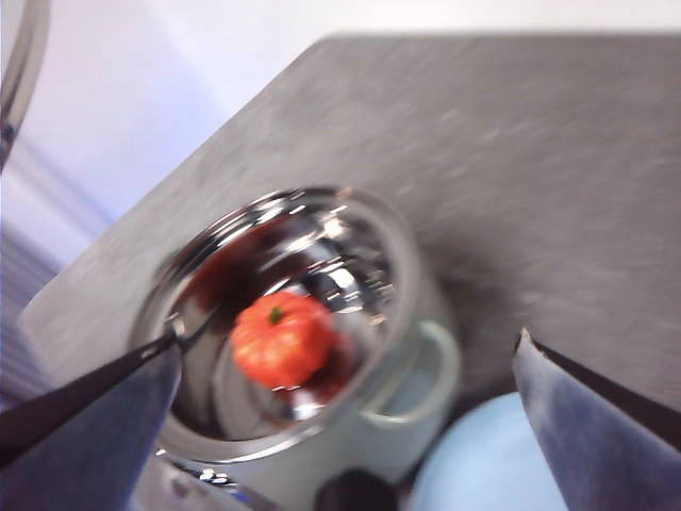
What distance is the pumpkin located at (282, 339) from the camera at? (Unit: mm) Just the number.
360
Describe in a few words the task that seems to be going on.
Moving a toy vegetable with a pot
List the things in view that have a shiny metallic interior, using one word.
Pot
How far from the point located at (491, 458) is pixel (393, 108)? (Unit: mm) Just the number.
687
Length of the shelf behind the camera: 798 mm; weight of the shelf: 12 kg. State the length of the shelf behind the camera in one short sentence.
The shelf behind the camera is 798 mm long.
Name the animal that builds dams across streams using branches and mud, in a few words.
The beaver
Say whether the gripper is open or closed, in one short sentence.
The gripper is open.
